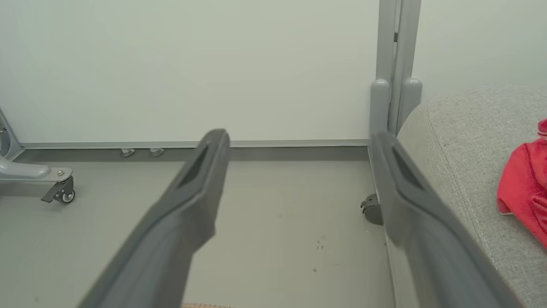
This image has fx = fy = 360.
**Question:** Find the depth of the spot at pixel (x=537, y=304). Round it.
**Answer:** Approximately 10 inches

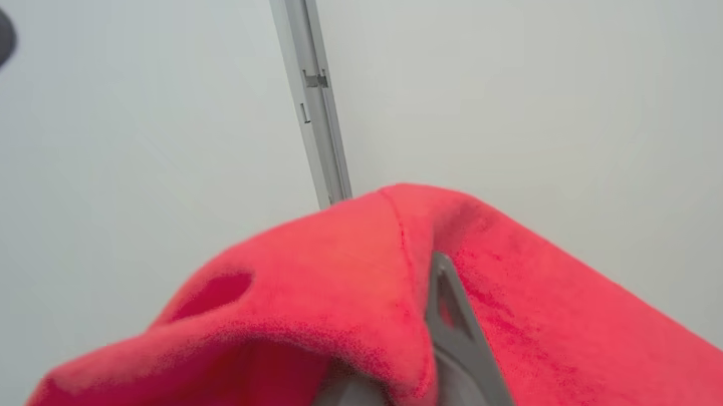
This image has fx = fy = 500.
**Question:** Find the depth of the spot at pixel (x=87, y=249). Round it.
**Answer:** Approximately 26 inches

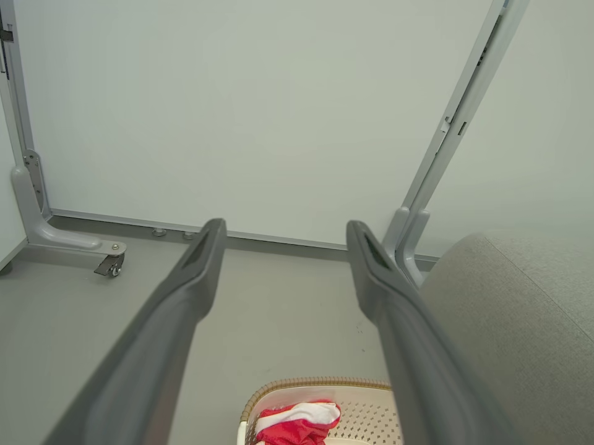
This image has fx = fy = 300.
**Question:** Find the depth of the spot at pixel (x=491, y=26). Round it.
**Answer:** Approximately 26 inches

